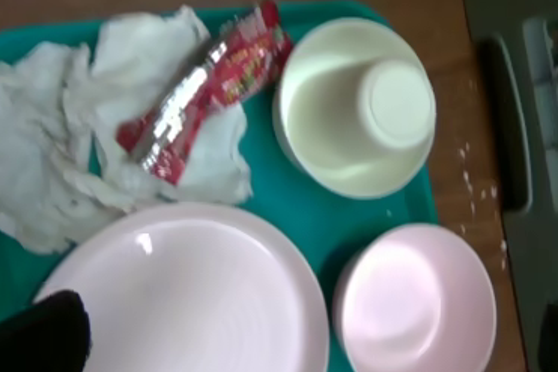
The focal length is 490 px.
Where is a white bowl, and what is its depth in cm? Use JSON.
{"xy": [355, 97], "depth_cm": 28.7}
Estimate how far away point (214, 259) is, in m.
0.316
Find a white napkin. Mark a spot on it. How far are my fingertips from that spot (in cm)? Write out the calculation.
Where the fingertips would meet: pixel (311, 317), depth ≈ 9.5 cm
White napkin: pixel (18, 122), depth ≈ 26.3 cm
Forward = object depth − fingertip depth = 26.3 − 9.5 = 16.8 cm
Right of the fingertips ≈ -16.0 cm
Down from the fingertips ≈ -4.6 cm
Distance = √(forward² + right² + down²) = √(16.8² + (-16.0)² + (-4.6)²) = 23.7 cm
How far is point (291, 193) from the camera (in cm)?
35.4
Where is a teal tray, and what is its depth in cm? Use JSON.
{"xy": [11, 271], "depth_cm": 27.4}
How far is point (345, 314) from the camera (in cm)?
34.2
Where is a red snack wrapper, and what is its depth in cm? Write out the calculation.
Location: (239, 62)
Opposite edges: (139, 163), (279, 26)
Apparent size = √((279 − 139)² + (163 − 26)²) = 196 px
True size ≈ 12.7 cm
Depth = focal length × true size ÷ apparent size = 490 × 12.7 ÷ 196 = 31.8 cm
